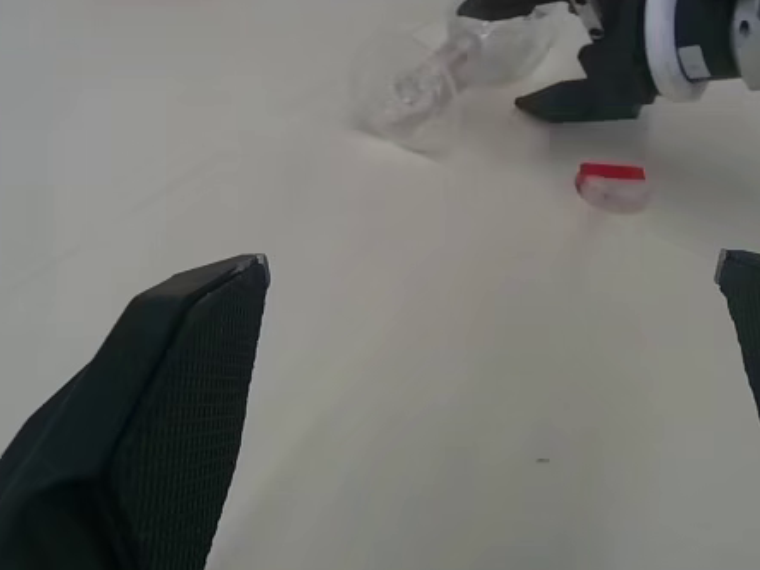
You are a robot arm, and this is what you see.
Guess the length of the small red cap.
approx. 41 mm
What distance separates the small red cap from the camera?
approx. 363 mm
